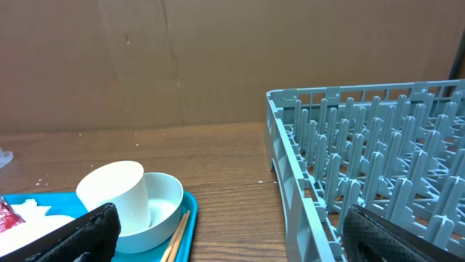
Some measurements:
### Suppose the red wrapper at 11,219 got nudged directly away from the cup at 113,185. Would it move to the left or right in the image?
Left.

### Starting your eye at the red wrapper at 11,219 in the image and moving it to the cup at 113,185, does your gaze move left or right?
Right.

